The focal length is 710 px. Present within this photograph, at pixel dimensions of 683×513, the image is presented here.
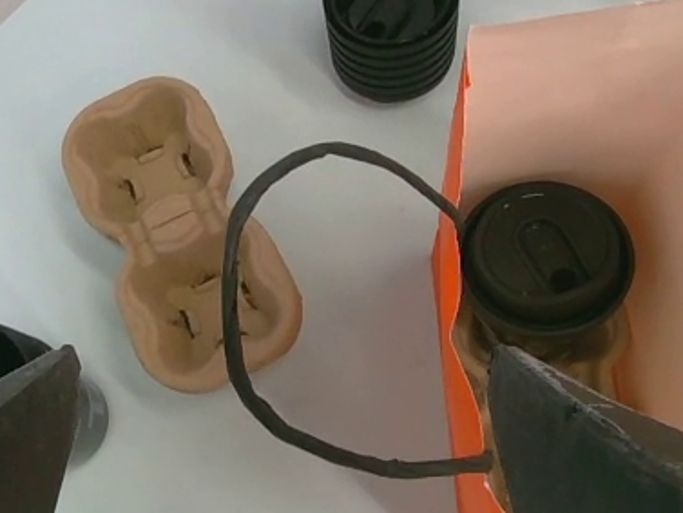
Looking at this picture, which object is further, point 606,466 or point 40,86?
point 40,86

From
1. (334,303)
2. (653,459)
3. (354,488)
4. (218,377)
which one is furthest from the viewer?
(334,303)

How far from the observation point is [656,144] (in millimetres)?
342

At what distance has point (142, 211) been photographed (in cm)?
49.0

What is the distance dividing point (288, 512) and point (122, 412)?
0.436ft

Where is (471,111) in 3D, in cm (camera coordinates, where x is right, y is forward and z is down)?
(5.3, 29.6, -5.9)

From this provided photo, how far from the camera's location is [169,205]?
0.45m

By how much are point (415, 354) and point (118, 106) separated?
0.26 m

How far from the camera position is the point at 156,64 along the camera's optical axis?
55.7 cm

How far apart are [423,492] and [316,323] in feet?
0.43

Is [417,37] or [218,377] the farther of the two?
[417,37]

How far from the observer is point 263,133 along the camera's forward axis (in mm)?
532

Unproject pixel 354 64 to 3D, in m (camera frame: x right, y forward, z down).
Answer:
(0.008, 0.488, -0.130)

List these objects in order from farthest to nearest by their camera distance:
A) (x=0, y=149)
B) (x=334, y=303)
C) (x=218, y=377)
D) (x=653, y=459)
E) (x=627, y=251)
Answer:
(x=0, y=149) → (x=334, y=303) → (x=218, y=377) → (x=627, y=251) → (x=653, y=459)

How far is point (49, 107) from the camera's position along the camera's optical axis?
1.813 ft

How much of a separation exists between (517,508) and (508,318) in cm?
24.0

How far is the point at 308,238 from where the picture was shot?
50.4 cm

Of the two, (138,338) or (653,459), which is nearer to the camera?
(653,459)

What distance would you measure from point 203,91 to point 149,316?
201 mm

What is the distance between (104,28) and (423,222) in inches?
12.11

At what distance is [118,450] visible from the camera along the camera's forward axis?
0.47m

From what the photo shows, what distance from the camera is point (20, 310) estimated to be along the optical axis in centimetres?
50.2

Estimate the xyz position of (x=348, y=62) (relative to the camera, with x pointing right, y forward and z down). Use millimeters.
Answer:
(4, 489, -132)
